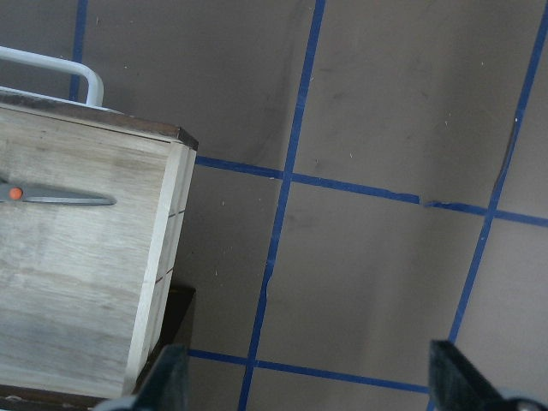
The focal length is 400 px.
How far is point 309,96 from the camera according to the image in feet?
1.411

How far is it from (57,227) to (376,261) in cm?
33.5

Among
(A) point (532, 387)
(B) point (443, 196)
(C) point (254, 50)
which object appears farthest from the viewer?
(A) point (532, 387)

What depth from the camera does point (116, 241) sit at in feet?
1.133

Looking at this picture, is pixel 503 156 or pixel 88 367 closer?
pixel 88 367

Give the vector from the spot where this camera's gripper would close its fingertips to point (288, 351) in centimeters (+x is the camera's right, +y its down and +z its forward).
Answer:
(0.5, 12.1, 33.2)

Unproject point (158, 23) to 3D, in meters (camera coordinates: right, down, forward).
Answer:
(-0.122, -0.192, 0.415)

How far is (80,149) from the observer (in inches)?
13.40

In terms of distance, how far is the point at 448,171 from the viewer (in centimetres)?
44.7

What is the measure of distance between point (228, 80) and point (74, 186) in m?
0.189

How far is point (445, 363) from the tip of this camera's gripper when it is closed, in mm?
54

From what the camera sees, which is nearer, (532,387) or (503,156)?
(503,156)

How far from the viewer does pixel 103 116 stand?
27.6 cm

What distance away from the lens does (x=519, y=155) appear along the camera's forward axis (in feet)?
1.457

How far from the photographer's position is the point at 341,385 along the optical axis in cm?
50.2

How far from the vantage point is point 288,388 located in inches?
19.80

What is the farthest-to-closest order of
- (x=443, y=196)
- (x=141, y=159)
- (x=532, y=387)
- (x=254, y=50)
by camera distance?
(x=532, y=387), (x=443, y=196), (x=254, y=50), (x=141, y=159)

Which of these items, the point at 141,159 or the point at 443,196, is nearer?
the point at 141,159

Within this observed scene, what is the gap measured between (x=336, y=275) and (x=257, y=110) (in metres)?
0.212

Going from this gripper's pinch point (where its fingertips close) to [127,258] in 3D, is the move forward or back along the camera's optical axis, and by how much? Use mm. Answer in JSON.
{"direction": "forward", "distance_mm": 186}

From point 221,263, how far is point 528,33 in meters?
0.418

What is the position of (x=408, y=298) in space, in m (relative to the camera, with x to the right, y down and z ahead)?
(0.161, 0.110, 0.479)

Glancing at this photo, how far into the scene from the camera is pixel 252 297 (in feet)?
1.568

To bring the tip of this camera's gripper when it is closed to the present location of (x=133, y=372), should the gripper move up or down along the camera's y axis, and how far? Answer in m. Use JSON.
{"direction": "down", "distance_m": 0.068}

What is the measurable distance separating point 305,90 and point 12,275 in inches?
13.02

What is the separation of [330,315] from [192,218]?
0.663ft

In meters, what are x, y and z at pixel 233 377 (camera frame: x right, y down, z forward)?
(-0.052, 0.214, 0.499)
